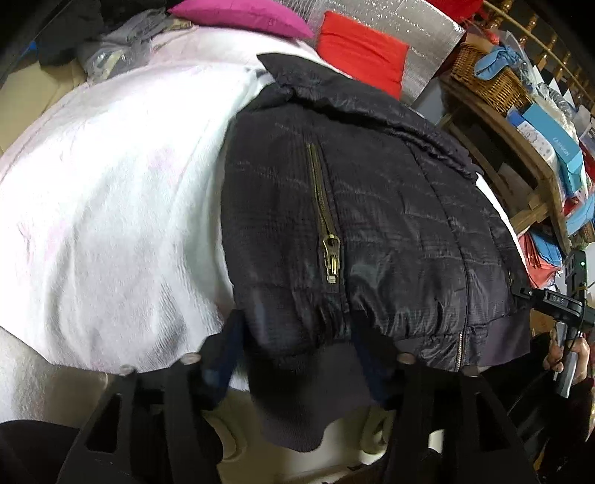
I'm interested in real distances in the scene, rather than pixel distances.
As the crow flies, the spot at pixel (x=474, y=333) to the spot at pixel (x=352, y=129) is 302 mm.
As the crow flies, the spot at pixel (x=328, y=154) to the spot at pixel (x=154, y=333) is 214 mm.
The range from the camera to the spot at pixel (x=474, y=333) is 189 mm.
